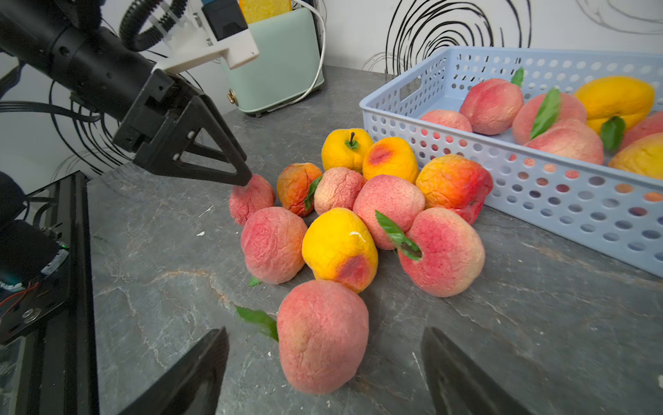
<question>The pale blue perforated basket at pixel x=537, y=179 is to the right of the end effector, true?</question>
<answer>Yes.</answer>
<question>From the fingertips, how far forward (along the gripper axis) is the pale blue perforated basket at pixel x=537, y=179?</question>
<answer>14.3 cm.</answer>
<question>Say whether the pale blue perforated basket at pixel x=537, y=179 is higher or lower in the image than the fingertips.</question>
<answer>Higher.</answer>
